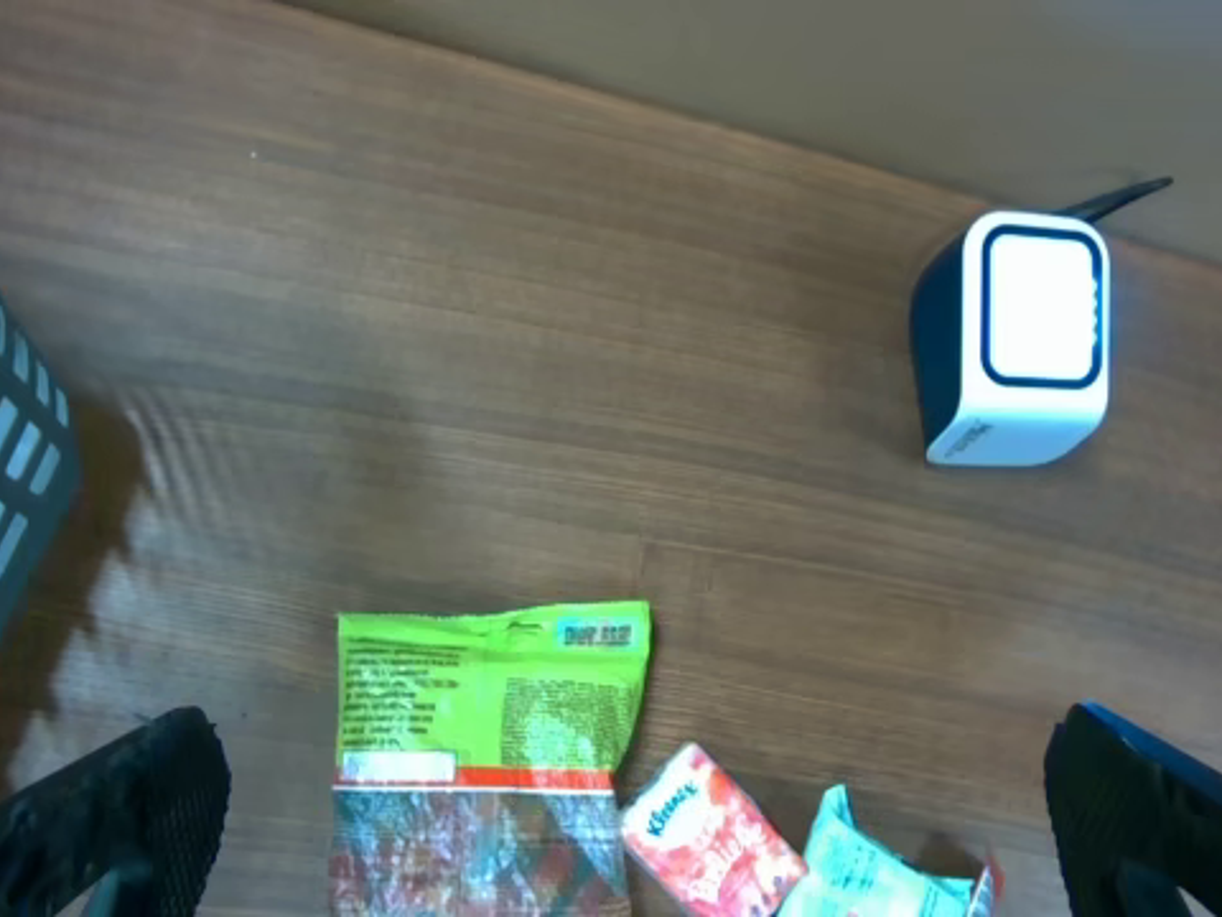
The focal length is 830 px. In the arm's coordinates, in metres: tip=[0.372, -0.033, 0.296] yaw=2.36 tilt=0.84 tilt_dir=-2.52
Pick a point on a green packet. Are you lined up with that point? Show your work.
Green packet: pixel (492, 739)
Going straight down, the gripper lands at: (515, 770)
Gap right in the picture ≈ -0.011 m
Gap up in the picture ≈ 0.012 m
Picture right, in the arm's axes = (cos(yaw), sin(yaw)) = (cos(2.36), sin(2.36)) = (-0.710, 0.704)
Picture up, in the arm's axes = (-sin(yaw), cos(yaw)) = (-0.704, -0.710)
Move = gap right * picture right + gap up * picture up = -0.011 * (-0.710, 0.704) + 0.012 * (-0.704, -0.710) = (-0.001, -0.016) m
Target = tip + move = (0.372, -0.033) + (-0.001, -0.016) = (0.371, -0.049) m
Length of the move = sqrt((-0.001)^2 + (-0.016)^2) = 0.016 m
Lined up (within 0.02 m)? 0.016 < 0.02, so yes
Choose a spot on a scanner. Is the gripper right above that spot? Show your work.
Scanner: pixel (1017, 342)
Going straight down, the gripper lands at: (515, 770)
Gap right in the picture ≈ 0.243 m
Gap up in the picture ≈ 0.211 m
Picture right, in the arm's axes = (cos(yaw), sin(yaw)) = (cos(2.36), sin(2.36)) = (-0.710, 0.704)
Picture up, in the arm's axes = (-sin(yaw), cos(yaw)) = (-0.704, -0.710)
Move = gap right * picture right + gap up * picture up = 0.243 * (-0.710, 0.704) + 0.211 * (-0.704, -0.710) = (-0.321, 0.021) m
Target = tip + move = (0.372, -0.033) + (-0.321, 0.021) = (0.051, -0.012) m
Length of the move = sqrt((-0.321)^2 + 0.021^2) = 0.322 m
Lined up (within 0.02 m)? 0.322 >= 0.02, so no
